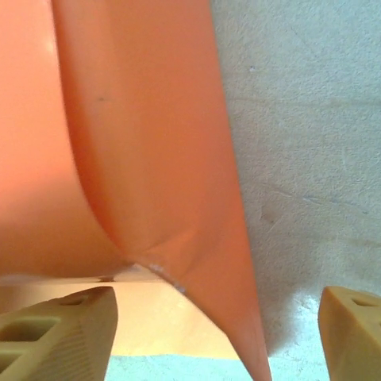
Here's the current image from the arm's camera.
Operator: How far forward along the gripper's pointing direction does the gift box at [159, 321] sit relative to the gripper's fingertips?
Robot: 2.5 cm
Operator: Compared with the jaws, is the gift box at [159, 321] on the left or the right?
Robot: left
